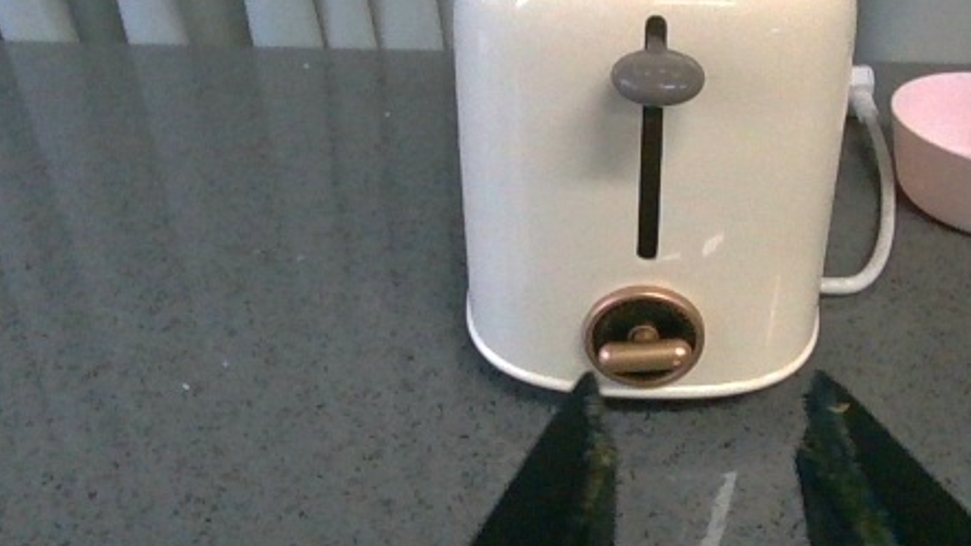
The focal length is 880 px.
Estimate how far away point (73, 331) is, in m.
0.35
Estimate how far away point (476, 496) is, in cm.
28.3
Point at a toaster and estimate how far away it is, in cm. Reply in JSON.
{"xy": [650, 64], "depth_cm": 22.2}
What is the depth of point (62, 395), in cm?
32.1
